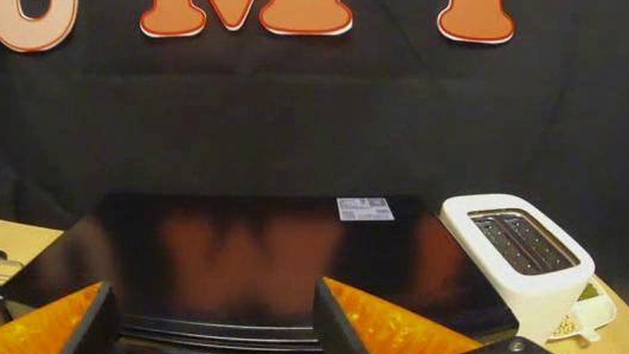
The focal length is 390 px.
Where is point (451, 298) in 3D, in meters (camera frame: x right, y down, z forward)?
(0.090, 0.088, 0.224)

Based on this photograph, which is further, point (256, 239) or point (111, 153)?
point (111, 153)

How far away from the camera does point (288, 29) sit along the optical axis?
560 millimetres

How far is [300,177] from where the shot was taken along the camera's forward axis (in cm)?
65.0

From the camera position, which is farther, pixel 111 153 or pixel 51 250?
pixel 111 153

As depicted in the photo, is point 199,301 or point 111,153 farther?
point 111,153

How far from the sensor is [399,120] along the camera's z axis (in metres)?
0.623

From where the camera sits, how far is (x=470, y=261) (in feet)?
0.867

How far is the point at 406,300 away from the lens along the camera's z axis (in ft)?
0.735

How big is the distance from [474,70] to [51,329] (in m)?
0.668

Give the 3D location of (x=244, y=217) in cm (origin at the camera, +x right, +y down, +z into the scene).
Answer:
(-5.8, 4.0, 32.5)

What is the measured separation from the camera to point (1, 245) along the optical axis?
1.597 feet

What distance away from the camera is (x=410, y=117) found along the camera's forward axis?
0.623m

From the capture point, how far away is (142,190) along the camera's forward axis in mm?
650

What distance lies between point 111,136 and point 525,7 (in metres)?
0.796

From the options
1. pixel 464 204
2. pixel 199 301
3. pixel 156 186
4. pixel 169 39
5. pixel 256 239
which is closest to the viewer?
pixel 199 301

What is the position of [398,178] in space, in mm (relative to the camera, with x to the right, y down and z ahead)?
(145, 5, 658)

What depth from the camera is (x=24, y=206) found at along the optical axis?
66.0cm

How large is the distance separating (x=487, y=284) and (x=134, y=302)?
0.223 metres

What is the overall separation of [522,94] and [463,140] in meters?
0.153

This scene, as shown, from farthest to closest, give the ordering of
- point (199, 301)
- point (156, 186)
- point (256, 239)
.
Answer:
point (156, 186)
point (256, 239)
point (199, 301)

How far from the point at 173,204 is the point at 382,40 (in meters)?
0.433

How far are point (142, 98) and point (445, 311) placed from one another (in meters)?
0.578
